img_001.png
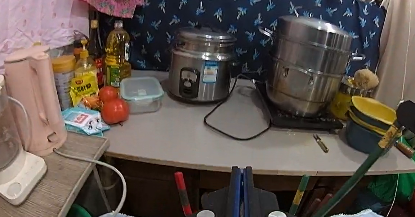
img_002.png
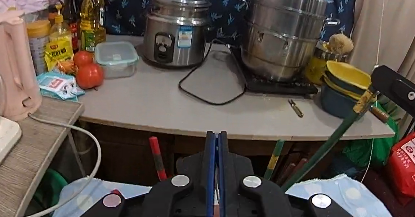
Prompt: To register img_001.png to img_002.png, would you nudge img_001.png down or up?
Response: up

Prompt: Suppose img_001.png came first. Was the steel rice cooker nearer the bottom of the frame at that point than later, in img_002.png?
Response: yes

